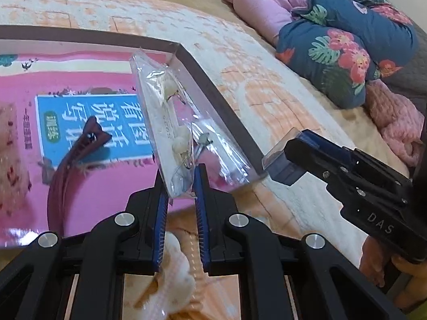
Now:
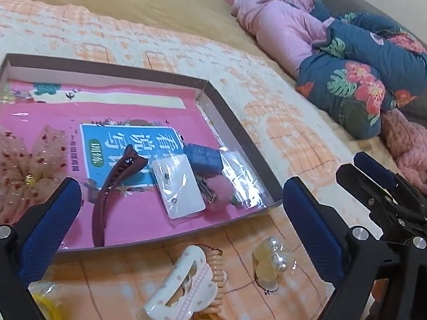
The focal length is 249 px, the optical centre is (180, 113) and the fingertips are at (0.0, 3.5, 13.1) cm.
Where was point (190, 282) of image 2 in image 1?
[163, 276]
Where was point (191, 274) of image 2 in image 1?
[164, 267]
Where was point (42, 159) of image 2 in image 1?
out of view
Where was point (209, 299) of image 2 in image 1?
[186, 295]
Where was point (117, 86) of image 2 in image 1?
[78, 52]
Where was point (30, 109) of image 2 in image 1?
out of view
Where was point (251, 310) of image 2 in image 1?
[237, 302]
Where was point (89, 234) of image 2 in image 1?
[44, 222]
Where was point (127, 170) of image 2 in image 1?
[89, 146]
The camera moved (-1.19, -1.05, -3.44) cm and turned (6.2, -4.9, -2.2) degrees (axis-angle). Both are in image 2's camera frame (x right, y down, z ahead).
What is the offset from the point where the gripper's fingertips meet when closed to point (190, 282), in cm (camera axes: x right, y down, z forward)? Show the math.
Same point in image 1: (163, 276)
Lens distortion: too large to triangulate
Depth by eye ≈ 15.7 cm
Right of the camera ≈ 0.7 cm
Down from the camera ≈ 12.8 cm
Offset = (right, down, depth) - fingertips = (0.7, 12.8, 15.7) - (0.0, 3.5, 13.1) = (0.7, 9.3, 2.6) cm
Between the fingers? no
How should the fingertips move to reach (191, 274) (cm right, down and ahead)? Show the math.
Same point in image 1: (164, 267)
Lens distortion: too large to triangulate
Depth by eye ≈ 16.2 cm
Right of the camera ≈ 0.9 cm
Down from the camera ≈ 12.4 cm
Offset = (right, down, depth) - fingertips = (0.9, 12.4, 16.2) - (0.0, 3.5, 13.1) = (0.9, 8.9, 3.1) cm
Between the fingers? no
